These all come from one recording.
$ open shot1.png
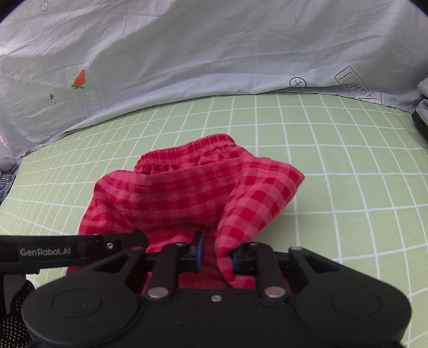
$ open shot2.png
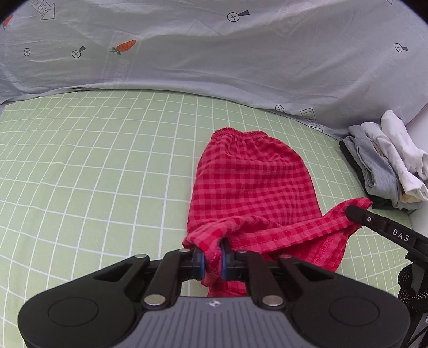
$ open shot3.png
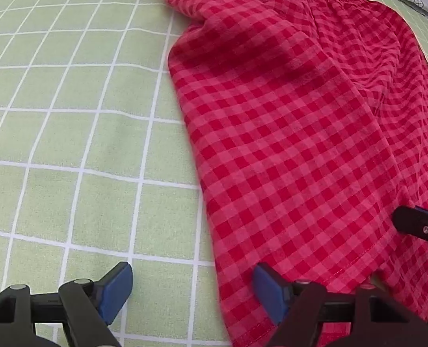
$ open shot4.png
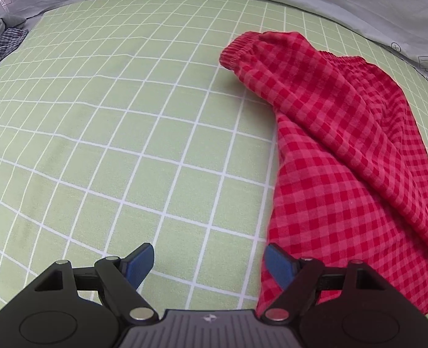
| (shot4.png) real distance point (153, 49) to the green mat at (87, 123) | 13.5 centimetres |
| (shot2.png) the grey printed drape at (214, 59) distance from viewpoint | 40.7 centimetres |
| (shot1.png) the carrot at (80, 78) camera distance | 30.4 centimetres |
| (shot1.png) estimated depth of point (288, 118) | 25.3 centimetres |
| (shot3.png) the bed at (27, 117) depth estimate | 17.5 centimetres |
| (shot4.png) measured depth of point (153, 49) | 26.4 centimetres |
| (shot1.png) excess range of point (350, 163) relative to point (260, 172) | 6.1 centimetres |
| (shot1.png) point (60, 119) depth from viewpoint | 38.8 centimetres |
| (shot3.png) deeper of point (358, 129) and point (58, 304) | point (358, 129) |
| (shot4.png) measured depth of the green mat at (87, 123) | 21.0 centimetres |
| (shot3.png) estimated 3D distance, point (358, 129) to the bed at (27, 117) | 23.7 centimetres |
